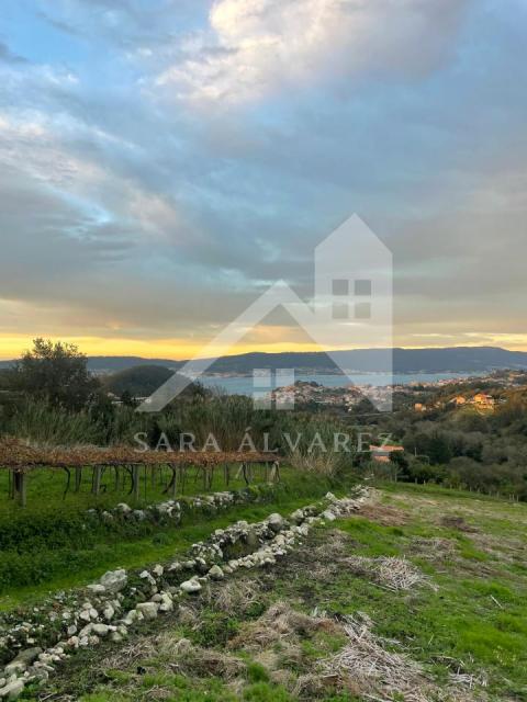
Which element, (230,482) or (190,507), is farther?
(230,482)

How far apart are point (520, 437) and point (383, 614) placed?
41415 mm

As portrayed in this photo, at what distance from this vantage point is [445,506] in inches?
640

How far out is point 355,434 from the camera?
2466 centimetres

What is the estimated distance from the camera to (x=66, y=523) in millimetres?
6906

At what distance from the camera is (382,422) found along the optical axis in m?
44.3

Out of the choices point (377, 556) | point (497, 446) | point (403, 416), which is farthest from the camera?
point (403, 416)

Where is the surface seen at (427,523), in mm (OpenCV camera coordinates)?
(3711, 3910, 11312)

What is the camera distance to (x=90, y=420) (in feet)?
50.8

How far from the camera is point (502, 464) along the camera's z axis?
35312mm

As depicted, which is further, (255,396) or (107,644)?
(255,396)

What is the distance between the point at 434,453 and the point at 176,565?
109 ft

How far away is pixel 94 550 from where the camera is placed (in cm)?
665

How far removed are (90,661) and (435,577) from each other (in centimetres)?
477

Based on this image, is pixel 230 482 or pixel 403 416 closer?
pixel 230 482

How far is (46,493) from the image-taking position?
31.0 ft

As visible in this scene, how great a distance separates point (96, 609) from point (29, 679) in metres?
1.24

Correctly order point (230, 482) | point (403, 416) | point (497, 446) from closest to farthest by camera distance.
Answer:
point (230, 482) → point (497, 446) → point (403, 416)

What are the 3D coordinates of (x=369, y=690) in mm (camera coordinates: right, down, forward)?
(794, 2546, 3748)

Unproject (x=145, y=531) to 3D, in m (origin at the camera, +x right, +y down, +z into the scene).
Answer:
(-1.81, 2.77, 7.69)

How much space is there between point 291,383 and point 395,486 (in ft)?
23.1

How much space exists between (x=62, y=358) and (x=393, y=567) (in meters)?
17.2

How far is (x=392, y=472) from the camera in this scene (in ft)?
83.8
